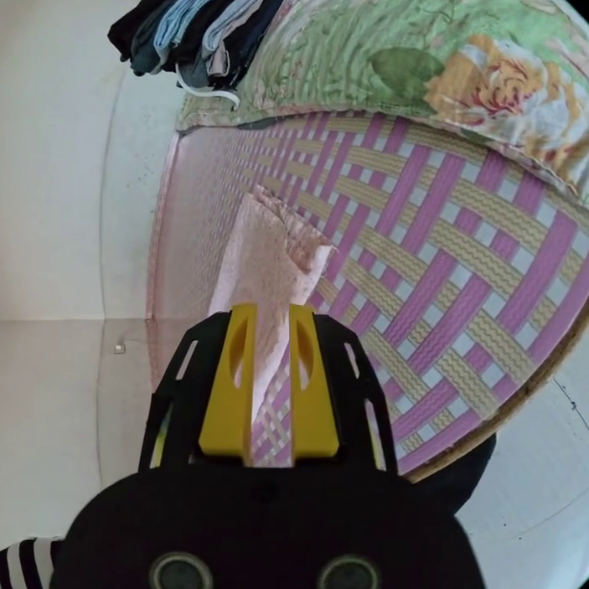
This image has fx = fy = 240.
- How much distance separates the camera from the spot at pixel [273, 184]?
[A] 0.18 metres
[B] 0.31 metres
- B
- From the camera, how far is the spot at pixel [156, 231]?
[A] 1.67 metres
[B] 3.38 metres
[C] 0.40 metres
[D] 0.82 metres
- A
- Looking at this photo, is the spot at pixel [197, 114] farther from the camera than the spot at pixel [94, 235]?
[A] No
[B] Yes
- A
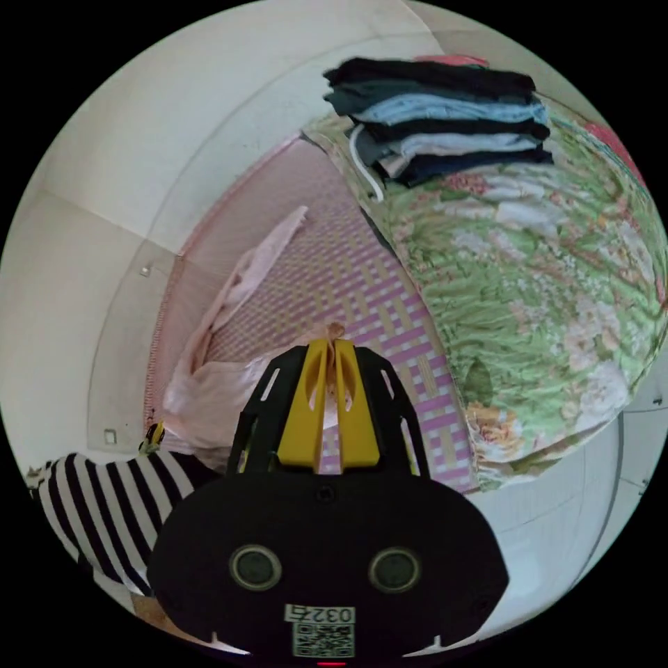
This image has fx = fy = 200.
- How much distance separates the camera from the spot at pixel [401, 276]?
[A] 0.21 metres
[B] 0.33 metres
- B
- From the camera, how far is the spot at pixel [428, 184]?
[A] 0.28 metres
[B] 0.46 metres
- A
- Looking at this photo, is the spot at pixel [171, 245] farther from the camera than the spot at pixel [383, 249]?
[A] No
[B] Yes
- B
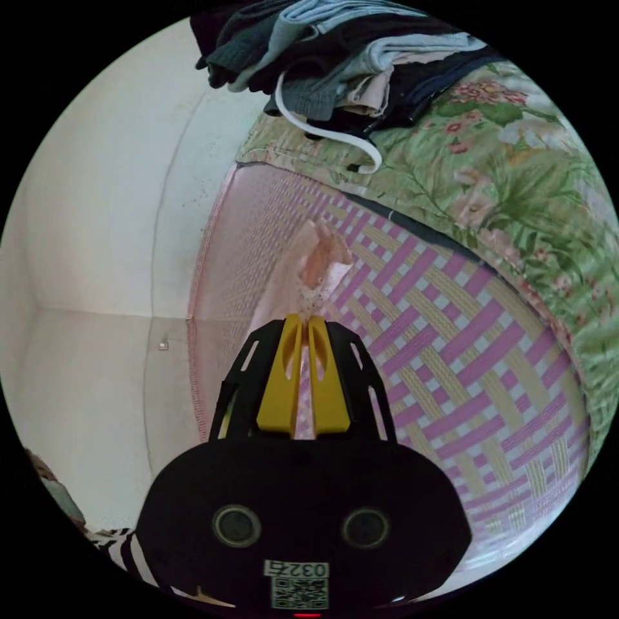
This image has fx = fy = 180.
- How much distance separates the camera from the spot at pixel [162, 325]?
[A] 4.48 metres
[B] 2.79 metres
[C] 1.74 metres
[D] 1.08 metres
- C
- From the camera, how far is the spot at pixel [187, 268]?
[A] 1.48 metres
[B] 3.46 metres
[C] 2.26 metres
- A
- Looking at this photo, is the spot at pixel [190, 363] farther from the camera than the spot at pixel [237, 343]?
[A] Yes
[B] No
- A
